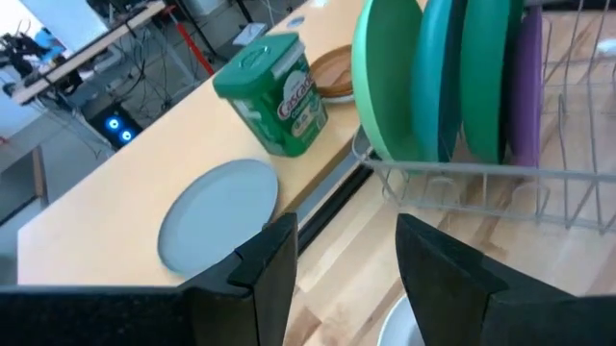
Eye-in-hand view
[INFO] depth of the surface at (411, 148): 383 mm.
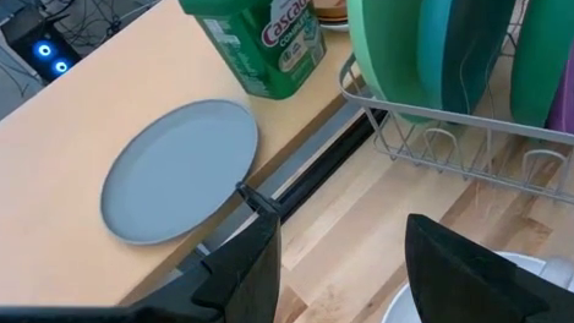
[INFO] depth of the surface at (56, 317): 36 mm.
